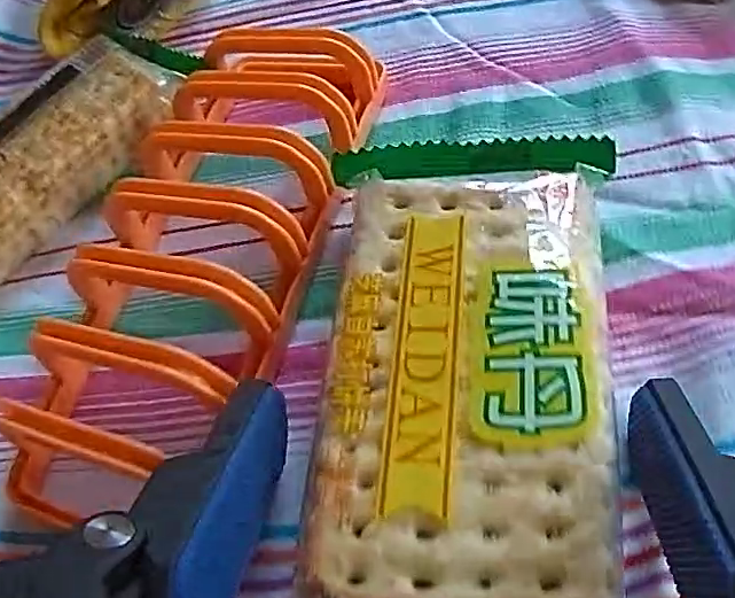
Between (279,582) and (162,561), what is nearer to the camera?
(162,561)

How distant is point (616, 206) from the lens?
0.146 metres

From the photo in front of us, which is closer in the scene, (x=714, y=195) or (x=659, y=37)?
(x=714, y=195)

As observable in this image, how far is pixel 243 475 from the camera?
10.2cm

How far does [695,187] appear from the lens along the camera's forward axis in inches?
5.67

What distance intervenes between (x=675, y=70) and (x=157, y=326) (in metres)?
0.144

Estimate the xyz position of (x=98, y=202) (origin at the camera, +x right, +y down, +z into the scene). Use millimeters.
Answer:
(-72, -24, 178)

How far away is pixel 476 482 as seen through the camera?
10.1cm

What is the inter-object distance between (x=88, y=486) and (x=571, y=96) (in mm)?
145

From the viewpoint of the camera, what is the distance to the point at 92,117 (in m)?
0.172

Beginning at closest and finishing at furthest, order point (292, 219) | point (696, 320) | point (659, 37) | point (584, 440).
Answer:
point (584, 440)
point (696, 320)
point (292, 219)
point (659, 37)

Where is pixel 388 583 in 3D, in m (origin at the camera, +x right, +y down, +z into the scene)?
(0.002, 0.041, 0.095)

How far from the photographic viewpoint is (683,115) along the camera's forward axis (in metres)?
0.157

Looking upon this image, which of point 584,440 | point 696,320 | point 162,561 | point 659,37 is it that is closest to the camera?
point 162,561

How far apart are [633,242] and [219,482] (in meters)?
0.096

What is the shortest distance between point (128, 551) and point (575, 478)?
0.205ft

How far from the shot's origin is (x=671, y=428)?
3.76 inches

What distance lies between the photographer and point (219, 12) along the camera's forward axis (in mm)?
221

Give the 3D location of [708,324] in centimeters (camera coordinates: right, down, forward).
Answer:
(6.5, 0.6, 12.5)

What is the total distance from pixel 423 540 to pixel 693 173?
0.338 feet

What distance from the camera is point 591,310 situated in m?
0.115

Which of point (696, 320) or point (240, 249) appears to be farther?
point (240, 249)

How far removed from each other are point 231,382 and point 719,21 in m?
0.166
